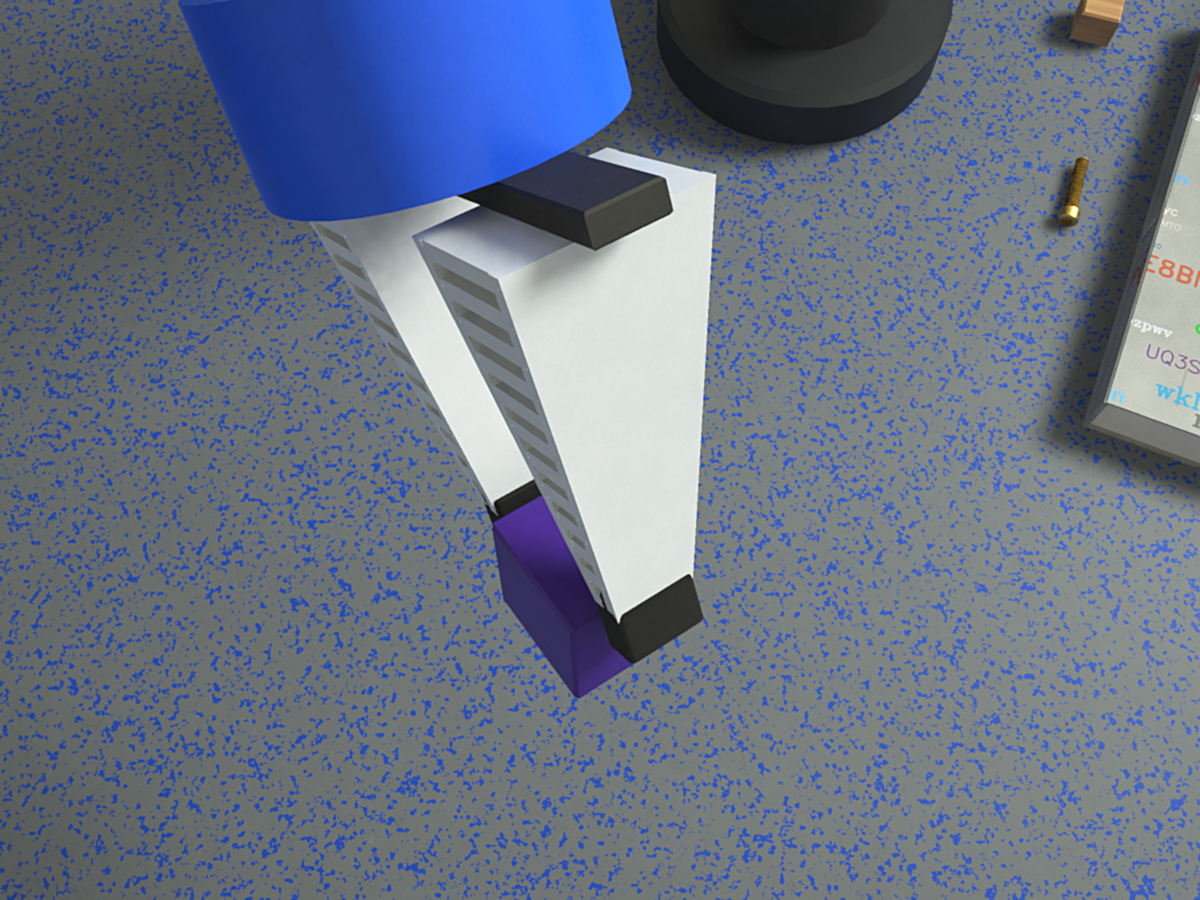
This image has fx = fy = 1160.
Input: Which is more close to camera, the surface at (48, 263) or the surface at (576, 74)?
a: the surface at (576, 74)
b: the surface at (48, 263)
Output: a
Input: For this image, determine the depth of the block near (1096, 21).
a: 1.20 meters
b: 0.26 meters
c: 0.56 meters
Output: c
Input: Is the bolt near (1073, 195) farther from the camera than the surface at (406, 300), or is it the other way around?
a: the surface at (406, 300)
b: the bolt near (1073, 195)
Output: b
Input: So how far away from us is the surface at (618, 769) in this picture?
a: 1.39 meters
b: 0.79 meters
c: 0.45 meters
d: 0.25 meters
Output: c
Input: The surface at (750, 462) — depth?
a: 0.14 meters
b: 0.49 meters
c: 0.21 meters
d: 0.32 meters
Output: b
